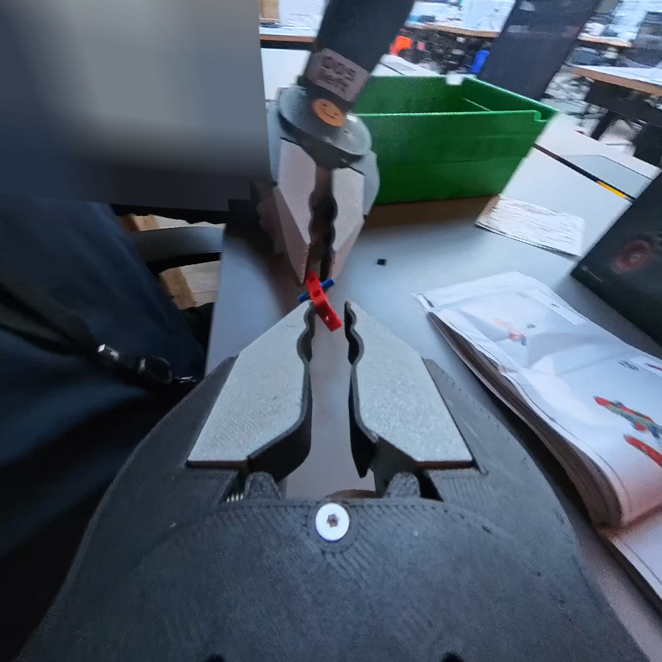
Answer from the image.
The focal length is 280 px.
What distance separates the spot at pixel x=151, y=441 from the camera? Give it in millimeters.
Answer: Around 68 millimeters.
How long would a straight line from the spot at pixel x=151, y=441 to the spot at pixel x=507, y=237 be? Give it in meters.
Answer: Best guess: 0.396 meters.
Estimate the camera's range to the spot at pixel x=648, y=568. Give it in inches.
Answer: I'd estimate 5.3 inches.
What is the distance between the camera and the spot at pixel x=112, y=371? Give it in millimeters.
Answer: Somewhere near 217 millimeters.
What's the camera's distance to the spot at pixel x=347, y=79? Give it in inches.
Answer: It's roughly 7.9 inches from the lens.
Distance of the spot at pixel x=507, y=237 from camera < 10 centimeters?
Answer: No
